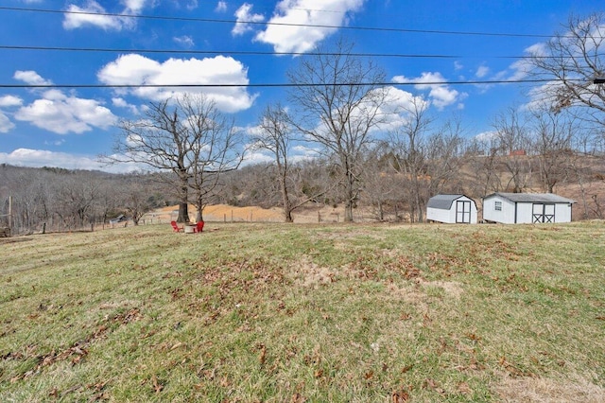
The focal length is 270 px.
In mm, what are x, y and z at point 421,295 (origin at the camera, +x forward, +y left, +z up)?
(4387, -1926, -1527)

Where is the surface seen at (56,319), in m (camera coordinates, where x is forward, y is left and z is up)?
(4.21, 3.84, -1.84)

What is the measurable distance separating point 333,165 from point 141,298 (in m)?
15.5

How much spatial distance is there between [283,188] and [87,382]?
1817cm

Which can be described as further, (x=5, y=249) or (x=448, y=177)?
(x=448, y=177)

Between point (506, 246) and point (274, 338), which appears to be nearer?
point (274, 338)

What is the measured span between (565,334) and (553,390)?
1252 mm

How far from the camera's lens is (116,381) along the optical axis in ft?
9.05

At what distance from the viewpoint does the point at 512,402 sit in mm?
2312

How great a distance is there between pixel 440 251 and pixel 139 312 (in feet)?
20.5

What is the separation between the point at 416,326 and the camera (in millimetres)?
3555

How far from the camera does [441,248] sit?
663cm

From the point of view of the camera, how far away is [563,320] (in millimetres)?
3555

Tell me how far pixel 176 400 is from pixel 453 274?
15.8 feet

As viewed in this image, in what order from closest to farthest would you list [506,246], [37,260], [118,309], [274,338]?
[274,338] → [118,309] → [506,246] → [37,260]

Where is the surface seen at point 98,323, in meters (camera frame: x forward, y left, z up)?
(3.99, 3.01, -1.79)

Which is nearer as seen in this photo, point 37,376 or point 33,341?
point 37,376

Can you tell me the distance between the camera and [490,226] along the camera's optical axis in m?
10.2

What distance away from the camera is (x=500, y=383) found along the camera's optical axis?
255 cm

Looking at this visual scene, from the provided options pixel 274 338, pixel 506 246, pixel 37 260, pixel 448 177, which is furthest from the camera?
pixel 448 177

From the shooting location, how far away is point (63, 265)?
7.30 m

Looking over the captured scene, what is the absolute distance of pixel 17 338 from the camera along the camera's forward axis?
372cm

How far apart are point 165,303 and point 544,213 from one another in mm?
27821
